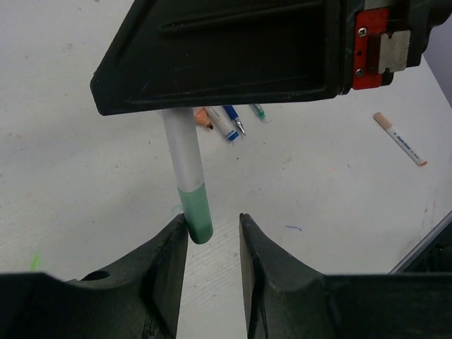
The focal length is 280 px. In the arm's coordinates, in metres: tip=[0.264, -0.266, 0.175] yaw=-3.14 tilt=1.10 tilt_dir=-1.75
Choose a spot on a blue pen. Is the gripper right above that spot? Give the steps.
Blue pen: at (236, 118)
Going straight down, the gripper lands at: (171, 226)
Error right in the picture ≈ 0.072 m
Error up in the picture ≈ 0.134 m
Picture right, in the arm's axes = (cos(yaw), sin(yaw)) = (cos(-3.14), sin(-3.14)) = (-1.000, -0.002)
Picture up, in the arm's axes = (-sin(yaw), cos(yaw)) = (0.002, -1.000)
Move = error right × picture right + error up × picture up = 0.072 × (-1.000, -0.002) + 0.134 × (0.002, -1.000) = (-0.072, -0.134) m
Target = tip + move = (0.264, -0.266) + (-0.072, -0.134) = (0.192, -0.400) m
Length of the move = √((-0.072)² + (-0.134)²) = 0.152 m
Lined up (within 0.02 m)? 0.152 ≥ 0.02, so no
